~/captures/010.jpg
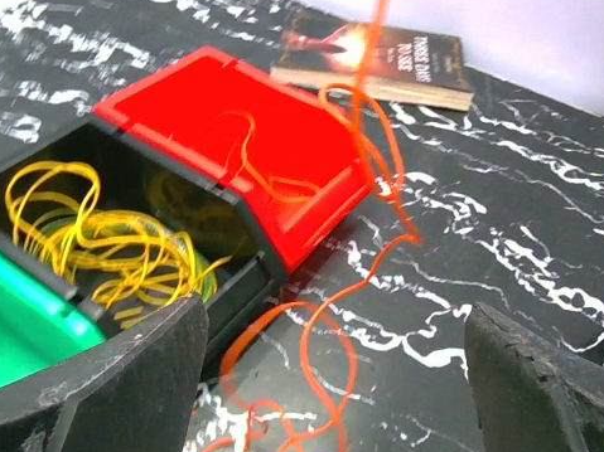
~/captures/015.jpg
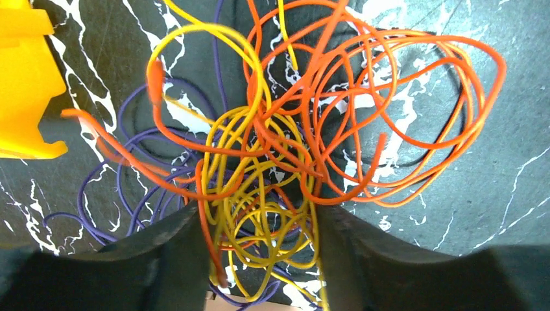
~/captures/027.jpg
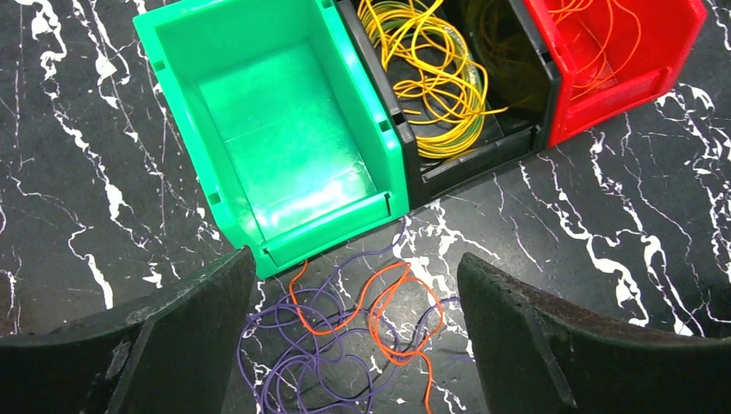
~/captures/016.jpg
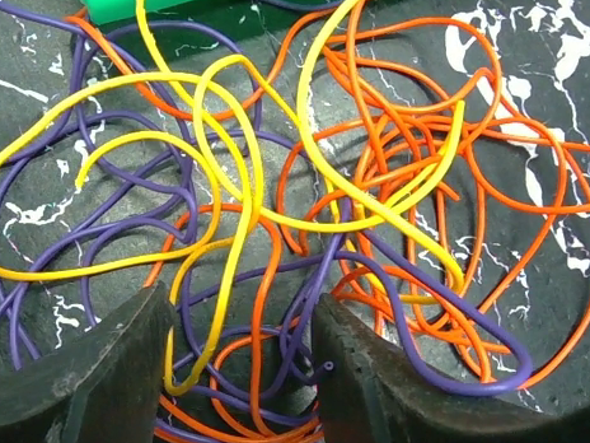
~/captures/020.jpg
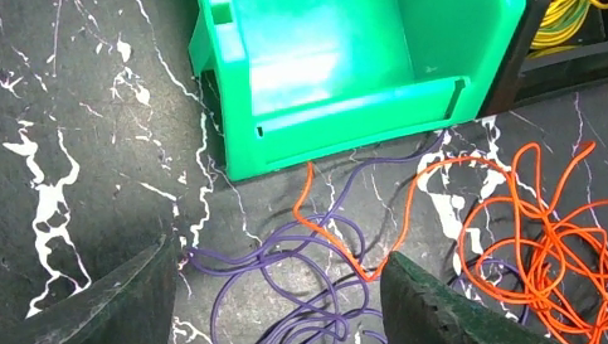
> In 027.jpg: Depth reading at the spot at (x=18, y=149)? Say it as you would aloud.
two hundred eighty-nine millimetres
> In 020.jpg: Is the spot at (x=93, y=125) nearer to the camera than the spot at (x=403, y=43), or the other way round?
the spot at (x=93, y=125)
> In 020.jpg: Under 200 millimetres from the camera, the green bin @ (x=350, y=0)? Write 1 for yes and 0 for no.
0
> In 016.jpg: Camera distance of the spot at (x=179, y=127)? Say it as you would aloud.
one hundred fifty-six millimetres
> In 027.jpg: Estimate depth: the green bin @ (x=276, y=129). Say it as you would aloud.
three hundred three millimetres
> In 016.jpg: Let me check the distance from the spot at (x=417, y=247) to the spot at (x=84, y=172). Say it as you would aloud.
ninety-nine millimetres
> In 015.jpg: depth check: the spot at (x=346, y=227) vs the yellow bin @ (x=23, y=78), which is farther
the yellow bin @ (x=23, y=78)
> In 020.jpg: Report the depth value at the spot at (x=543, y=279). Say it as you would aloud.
three hundred millimetres
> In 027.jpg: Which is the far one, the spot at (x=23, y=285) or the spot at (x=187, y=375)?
the spot at (x=23, y=285)
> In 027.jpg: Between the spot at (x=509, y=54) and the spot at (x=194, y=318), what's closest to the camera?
the spot at (x=194, y=318)
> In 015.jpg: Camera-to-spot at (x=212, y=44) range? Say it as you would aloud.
one hundred twenty-three millimetres
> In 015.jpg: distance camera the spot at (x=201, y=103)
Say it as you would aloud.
one hundred thirty-seven millimetres
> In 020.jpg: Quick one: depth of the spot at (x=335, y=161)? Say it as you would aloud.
two hundred seventy-four millimetres
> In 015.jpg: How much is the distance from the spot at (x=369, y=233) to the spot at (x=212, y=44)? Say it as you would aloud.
one hundred millimetres
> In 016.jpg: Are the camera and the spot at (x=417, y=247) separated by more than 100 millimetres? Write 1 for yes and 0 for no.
1
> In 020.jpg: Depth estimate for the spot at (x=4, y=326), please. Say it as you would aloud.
two hundred thirty-one millimetres
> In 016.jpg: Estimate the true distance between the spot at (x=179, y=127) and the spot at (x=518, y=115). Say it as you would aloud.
one hundred six millimetres
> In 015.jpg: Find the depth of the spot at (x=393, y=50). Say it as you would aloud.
one hundred twelve millimetres
